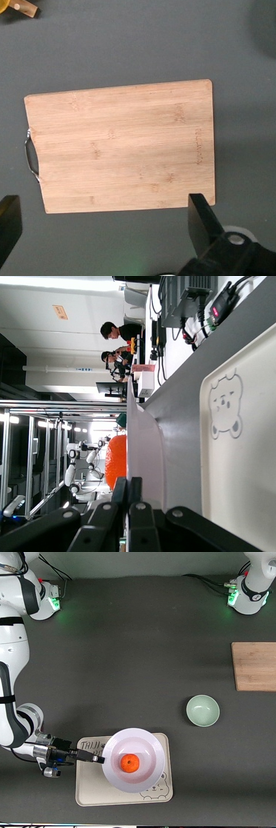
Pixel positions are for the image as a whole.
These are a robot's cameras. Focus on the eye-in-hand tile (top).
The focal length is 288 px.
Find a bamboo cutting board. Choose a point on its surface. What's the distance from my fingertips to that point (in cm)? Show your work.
Where the fingertips would meet: at (105, 213), depth: about 16.4 cm
Bamboo cutting board: at (121, 145), depth: about 52.4 cm
Forward = object depth - fingertip depth = 52.4 - 16.4 = 36.0 cm
Right of the fingertips: about 0.7 cm
Down from the fingertips: about 1.2 cm
Distance = sqrt(forward^2 + right^2 + down^2) = sqrt(36.0^2 + 0.7^2 + 1.2^2) = 36.0 cm
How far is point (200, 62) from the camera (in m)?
0.49
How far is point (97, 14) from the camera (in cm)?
48.4
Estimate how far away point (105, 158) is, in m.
0.53
